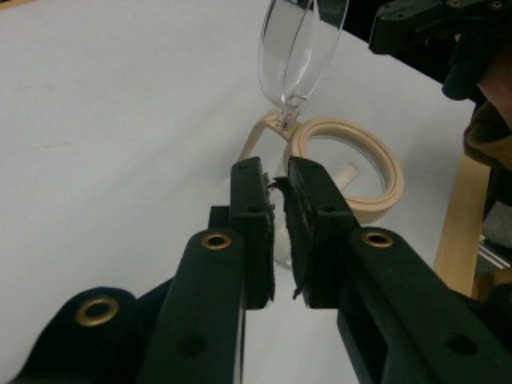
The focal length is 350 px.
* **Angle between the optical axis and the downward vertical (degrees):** 41
